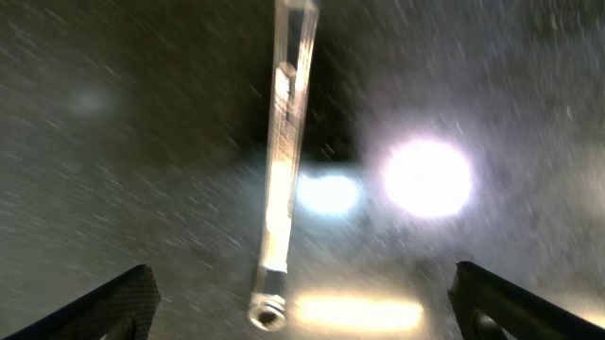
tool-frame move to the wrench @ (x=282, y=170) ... Left by 0.4 inches, then up by 0.3 inches, then forward by 2.5 inches.
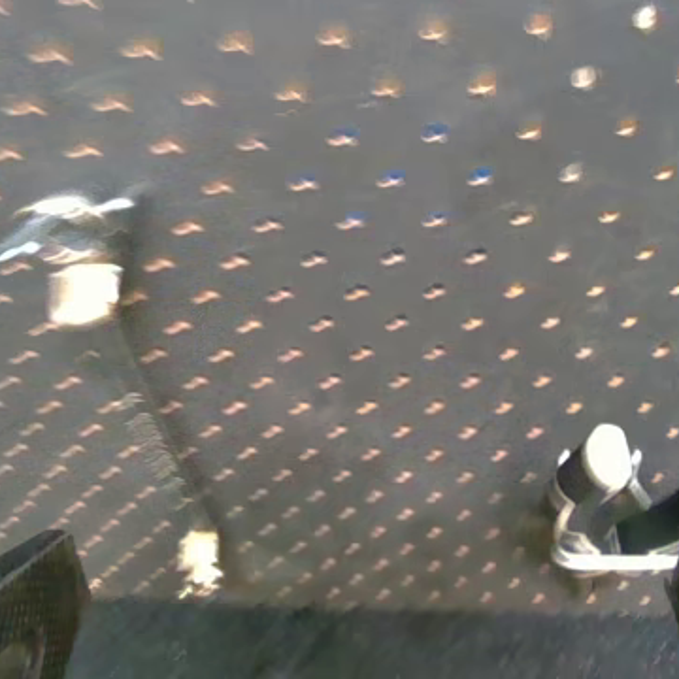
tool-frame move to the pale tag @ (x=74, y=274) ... Left by 3.5 inches, then up by 0.5 inches, then forward by 3.6 inches.
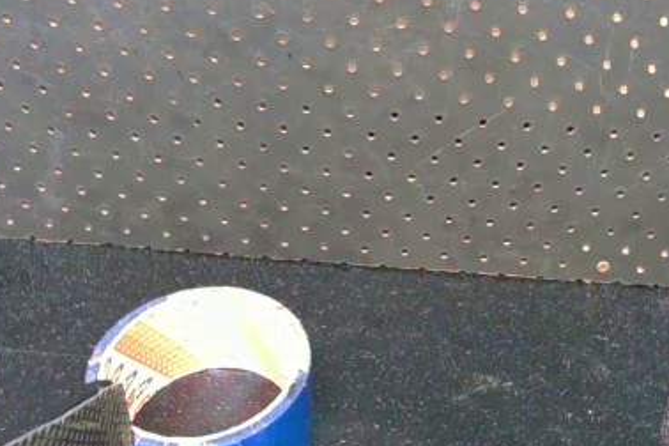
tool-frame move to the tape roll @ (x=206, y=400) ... Left by 3.8 inches, then down by 5.5 inches, then forward by 5.0 inches.
